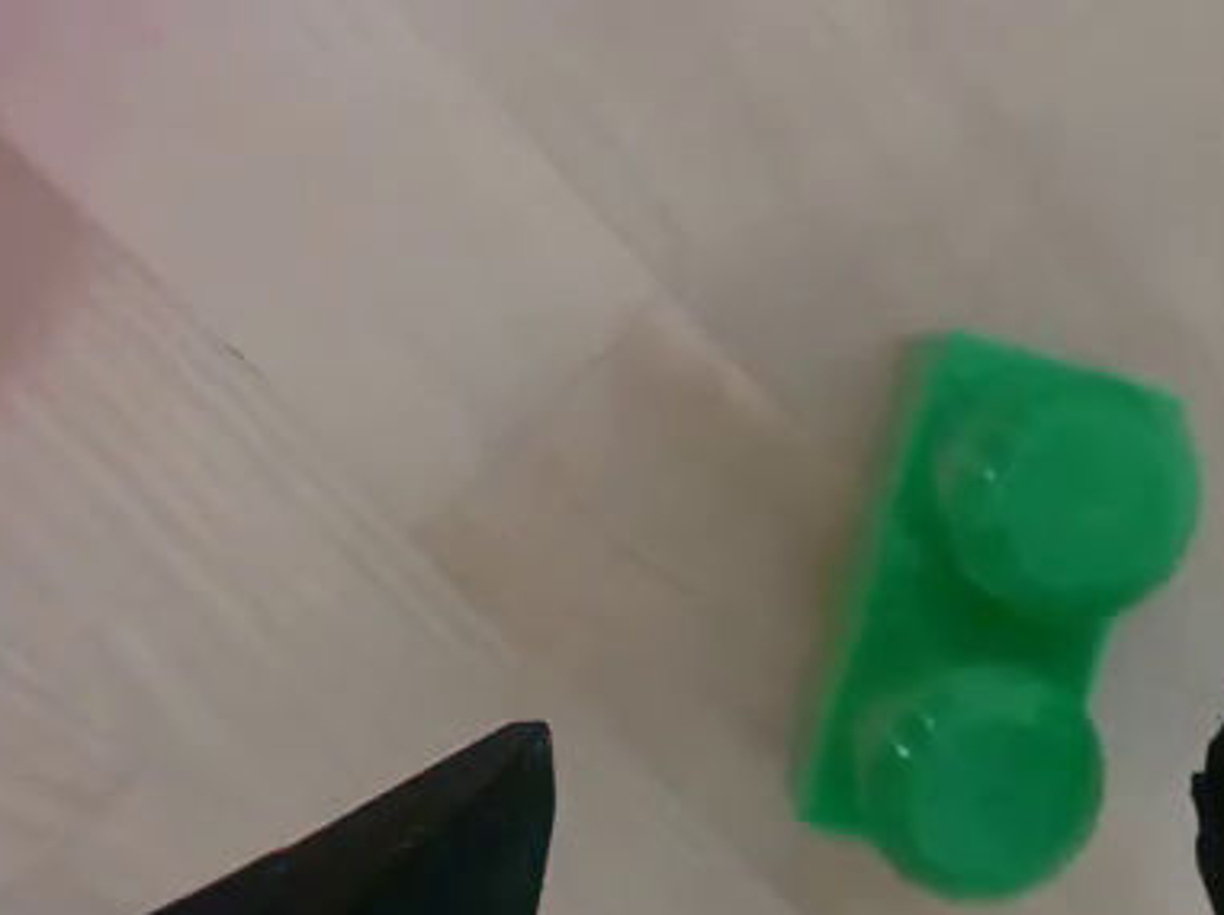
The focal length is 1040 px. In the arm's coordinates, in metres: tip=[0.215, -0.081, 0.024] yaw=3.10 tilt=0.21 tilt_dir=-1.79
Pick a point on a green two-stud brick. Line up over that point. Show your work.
Green two-stud brick: at (997, 618)
Going straight down, the gripper lands at: (857, 745)
Offset right in the image ≈ 0.015 m
Offset up in the image ≈ 0.014 m
Image right, in the arm's axes = (cos(yaw), sin(yaw)) = (cos(3.10), sin(3.10)) = (-0.999, 0.042)
Image up, in the arm's axes = (-sin(yaw), cos(yaw)) = (-0.042, -0.999)
Move = offset right × image right + offset up × image up = 0.015 × (-0.999, 0.042) + 0.014 × (-0.042, -0.999) = (-0.016, -0.013) m
Goal = tip + move = (0.215, -0.081) + (-0.016, -0.013) = (0.199, -0.094) m
Distance to move = √((-0.016)² + (-0.013)²) = 0.021 m
Lined up to begin with (within 0.02 m)? 0.021 ≥ 0.02, so no
